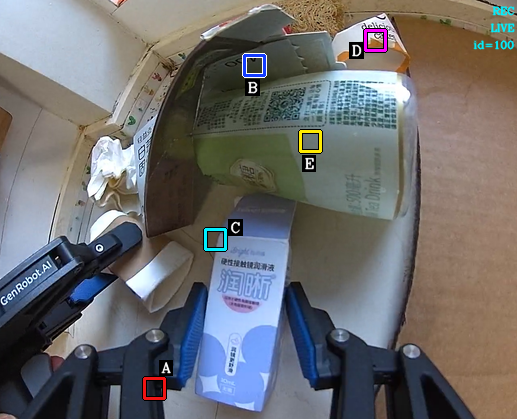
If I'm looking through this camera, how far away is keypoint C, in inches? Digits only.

6.6

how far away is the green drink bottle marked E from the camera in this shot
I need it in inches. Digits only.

3.6

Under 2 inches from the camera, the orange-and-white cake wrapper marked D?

No.

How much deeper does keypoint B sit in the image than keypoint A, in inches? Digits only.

1.7

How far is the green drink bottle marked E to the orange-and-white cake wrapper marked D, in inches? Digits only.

3.3

